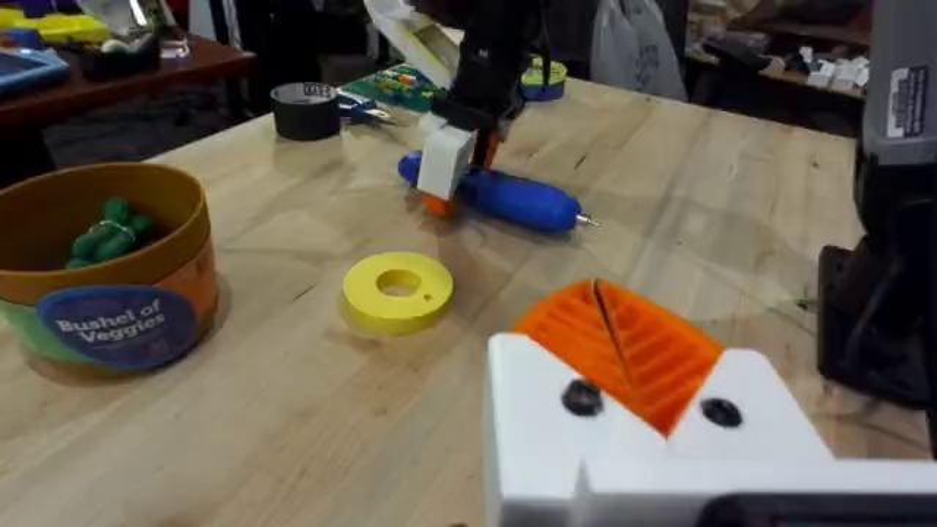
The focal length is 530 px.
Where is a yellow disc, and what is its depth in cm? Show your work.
Position in the image: (398, 283)
Opposite edges: (344, 292), (451, 292)
Apparent size = 451 - 344 = 107 px
Physical size ≈ 8.4 cm
Depth = focal length * physical size / apparent size = 530 * 8.4 / 107 = 41.6 cm
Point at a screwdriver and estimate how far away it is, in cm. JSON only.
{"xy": [524, 202], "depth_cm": 52.0}
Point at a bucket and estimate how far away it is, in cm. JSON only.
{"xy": [114, 315], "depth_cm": 31.6}
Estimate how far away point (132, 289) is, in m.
0.31
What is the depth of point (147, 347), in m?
0.34
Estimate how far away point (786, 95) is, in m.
1.68
